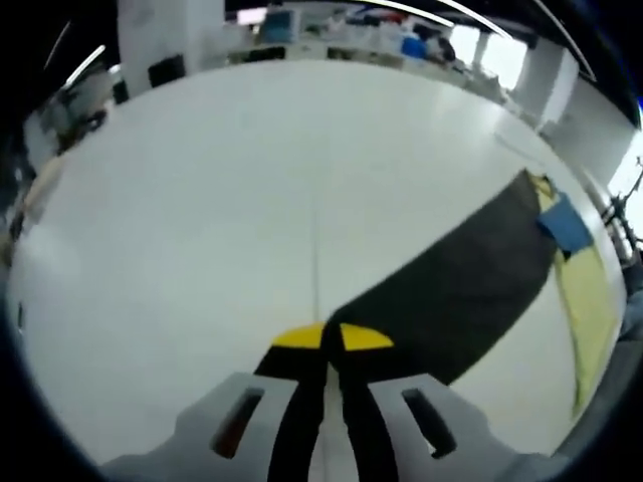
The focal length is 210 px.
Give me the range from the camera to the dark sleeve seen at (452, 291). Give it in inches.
5.4
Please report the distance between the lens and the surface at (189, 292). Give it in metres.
0.129
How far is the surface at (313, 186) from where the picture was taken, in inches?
7.7
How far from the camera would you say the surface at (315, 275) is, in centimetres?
14.7
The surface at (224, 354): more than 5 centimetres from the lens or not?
yes
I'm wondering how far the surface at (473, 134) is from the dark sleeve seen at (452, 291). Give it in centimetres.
39.7
